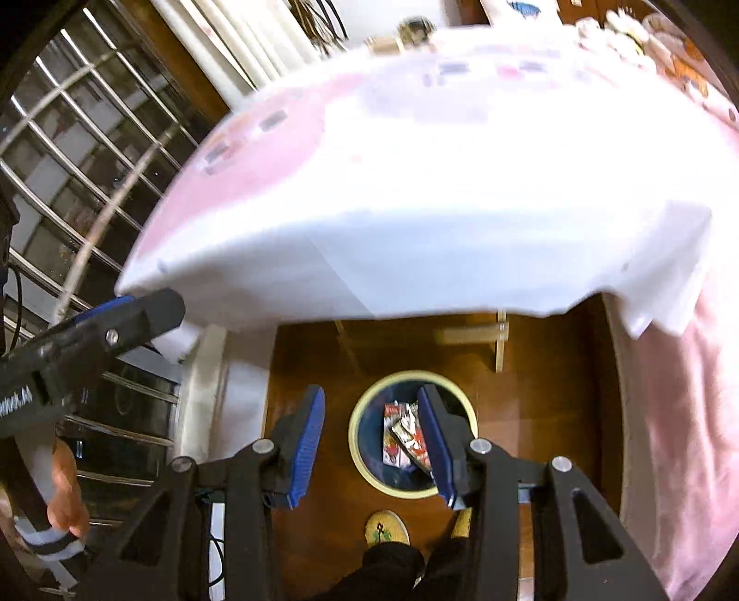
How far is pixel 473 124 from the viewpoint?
16.1 cm

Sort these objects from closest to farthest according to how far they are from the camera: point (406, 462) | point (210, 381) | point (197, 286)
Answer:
point (197, 286), point (406, 462), point (210, 381)

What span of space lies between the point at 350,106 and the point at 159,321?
0.27 metres

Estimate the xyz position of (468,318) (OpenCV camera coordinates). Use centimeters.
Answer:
(28.7, 0.3, 80.8)

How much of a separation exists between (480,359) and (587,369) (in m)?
0.33

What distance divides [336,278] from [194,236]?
14.9cm

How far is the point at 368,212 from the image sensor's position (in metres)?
0.16

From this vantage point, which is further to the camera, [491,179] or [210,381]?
[210,381]

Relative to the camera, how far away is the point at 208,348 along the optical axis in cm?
64.5

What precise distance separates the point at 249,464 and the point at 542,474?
86 mm

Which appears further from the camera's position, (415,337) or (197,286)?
(415,337)

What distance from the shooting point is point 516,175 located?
0.428 feet

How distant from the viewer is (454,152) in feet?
0.50

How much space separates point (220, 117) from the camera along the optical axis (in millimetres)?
656

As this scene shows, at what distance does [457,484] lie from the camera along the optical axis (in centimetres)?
6.6

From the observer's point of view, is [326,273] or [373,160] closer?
[373,160]

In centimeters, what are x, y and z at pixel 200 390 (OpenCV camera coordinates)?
(-43.4, 18.6, 60.6)

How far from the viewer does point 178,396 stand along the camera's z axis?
1.966ft

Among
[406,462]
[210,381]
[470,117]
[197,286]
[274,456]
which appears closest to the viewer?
[274,456]

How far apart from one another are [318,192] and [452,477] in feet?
0.59

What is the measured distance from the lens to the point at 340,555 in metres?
0.61

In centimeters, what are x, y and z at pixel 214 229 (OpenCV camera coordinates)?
(-13.8, -7.7, 21.3)

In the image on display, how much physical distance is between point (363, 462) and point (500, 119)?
21.80 inches
